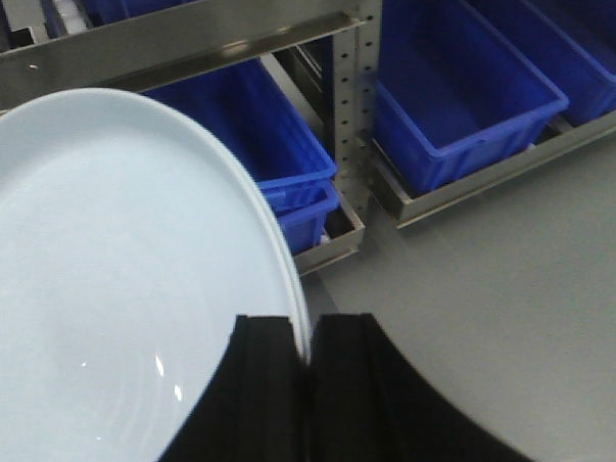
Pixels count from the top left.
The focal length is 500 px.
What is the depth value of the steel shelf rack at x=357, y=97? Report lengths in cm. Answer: 85.5 cm
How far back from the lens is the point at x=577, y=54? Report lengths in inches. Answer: 42.8 in
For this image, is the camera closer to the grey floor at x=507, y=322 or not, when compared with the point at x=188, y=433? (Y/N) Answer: N
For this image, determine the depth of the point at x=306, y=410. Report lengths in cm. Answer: 9.3 cm
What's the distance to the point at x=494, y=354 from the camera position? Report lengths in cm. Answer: 112.0 cm
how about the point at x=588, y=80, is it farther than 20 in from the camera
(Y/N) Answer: Y
